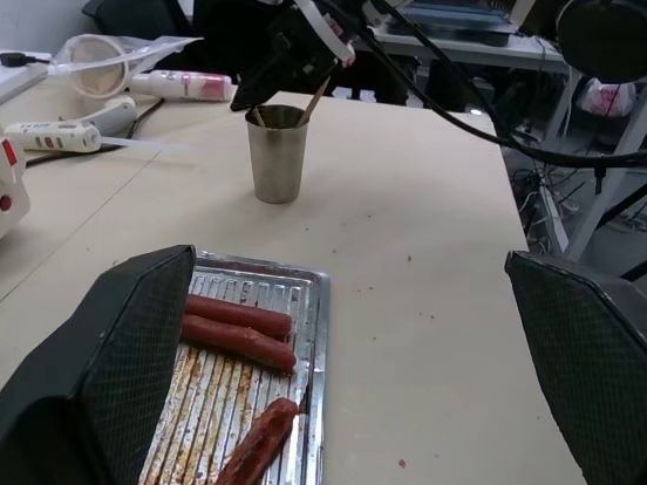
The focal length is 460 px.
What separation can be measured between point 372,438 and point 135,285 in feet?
0.724

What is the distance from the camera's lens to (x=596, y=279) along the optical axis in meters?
0.078

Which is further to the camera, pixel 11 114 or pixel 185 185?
pixel 11 114

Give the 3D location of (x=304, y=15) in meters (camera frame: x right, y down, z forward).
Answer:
(-0.015, -0.170, 0.341)

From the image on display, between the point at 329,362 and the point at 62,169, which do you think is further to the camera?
the point at 62,169

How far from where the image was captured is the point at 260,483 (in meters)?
0.234

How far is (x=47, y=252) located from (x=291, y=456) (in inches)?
10.74

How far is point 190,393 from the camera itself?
10.76 inches

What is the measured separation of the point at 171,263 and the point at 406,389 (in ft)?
0.761

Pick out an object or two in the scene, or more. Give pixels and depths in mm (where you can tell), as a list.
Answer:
- skewer (317, 98)
- cup (276, 158): 424 mm

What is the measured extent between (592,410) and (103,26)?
98.2 cm

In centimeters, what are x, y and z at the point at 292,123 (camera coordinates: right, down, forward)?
(-3.1, -11.7, 45.3)

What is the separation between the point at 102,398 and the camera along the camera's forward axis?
0.199 ft

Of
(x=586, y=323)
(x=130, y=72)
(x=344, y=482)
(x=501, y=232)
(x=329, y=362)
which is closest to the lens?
(x=586, y=323)

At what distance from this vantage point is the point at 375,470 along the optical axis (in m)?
0.244

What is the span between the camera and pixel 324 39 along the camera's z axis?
0.350 m

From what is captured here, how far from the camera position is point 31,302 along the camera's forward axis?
13.19 inches

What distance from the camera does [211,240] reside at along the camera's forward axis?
1.318 ft
